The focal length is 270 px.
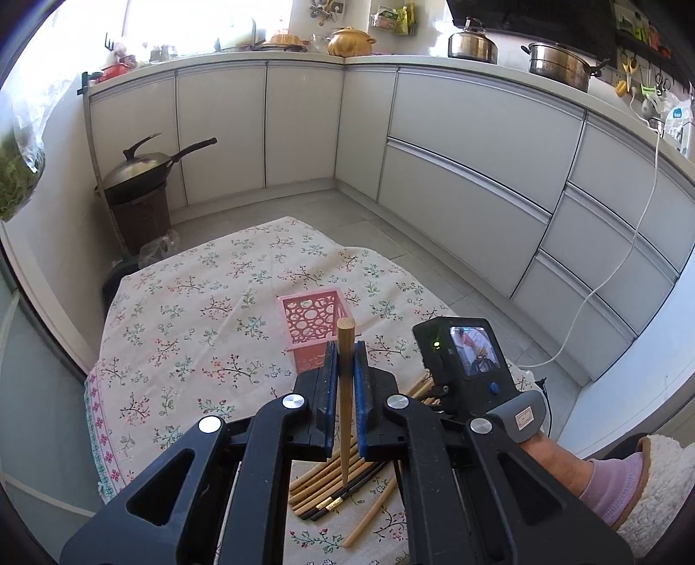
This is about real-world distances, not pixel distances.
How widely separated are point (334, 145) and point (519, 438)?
147.1 cm

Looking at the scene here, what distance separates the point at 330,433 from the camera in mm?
72

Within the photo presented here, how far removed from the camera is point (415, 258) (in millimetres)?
1050

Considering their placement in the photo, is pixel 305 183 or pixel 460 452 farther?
pixel 305 183

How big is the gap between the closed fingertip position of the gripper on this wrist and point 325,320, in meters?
0.224

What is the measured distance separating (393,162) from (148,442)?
3.815 ft

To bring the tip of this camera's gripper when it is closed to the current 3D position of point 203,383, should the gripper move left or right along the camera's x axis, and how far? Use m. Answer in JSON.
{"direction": "left", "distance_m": 0.195}

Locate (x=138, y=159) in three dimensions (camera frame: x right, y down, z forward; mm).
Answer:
(-738, -439, 649)

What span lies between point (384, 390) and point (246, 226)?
1.183 metres

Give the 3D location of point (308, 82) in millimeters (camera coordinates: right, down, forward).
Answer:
(-186, -953, 997)

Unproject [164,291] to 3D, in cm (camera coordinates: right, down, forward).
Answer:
(-33.8, 1.4, 41.3)

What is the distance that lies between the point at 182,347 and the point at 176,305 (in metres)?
0.090

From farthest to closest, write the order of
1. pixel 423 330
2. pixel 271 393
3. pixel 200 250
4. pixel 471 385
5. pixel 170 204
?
1. pixel 170 204
2. pixel 200 250
3. pixel 271 393
4. pixel 423 330
5. pixel 471 385

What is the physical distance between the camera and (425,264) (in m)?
1.033

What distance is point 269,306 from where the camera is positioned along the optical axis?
0.425 metres

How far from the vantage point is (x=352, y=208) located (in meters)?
1.337

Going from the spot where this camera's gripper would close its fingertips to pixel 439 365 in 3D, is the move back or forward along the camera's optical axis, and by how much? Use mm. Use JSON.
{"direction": "forward", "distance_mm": 58}

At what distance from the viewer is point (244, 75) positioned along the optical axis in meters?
0.823

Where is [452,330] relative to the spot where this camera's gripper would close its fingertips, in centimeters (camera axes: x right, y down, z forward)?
(8.4, 0.2, 6.9)

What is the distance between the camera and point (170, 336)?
353 mm

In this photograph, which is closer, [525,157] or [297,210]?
[525,157]

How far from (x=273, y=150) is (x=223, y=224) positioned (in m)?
0.431

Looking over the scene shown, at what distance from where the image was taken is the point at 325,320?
352 millimetres

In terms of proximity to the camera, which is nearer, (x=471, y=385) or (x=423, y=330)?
(x=471, y=385)

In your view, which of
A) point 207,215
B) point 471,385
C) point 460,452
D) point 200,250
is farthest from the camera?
point 207,215

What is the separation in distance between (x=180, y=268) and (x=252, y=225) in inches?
28.58

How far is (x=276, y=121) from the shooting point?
1056mm
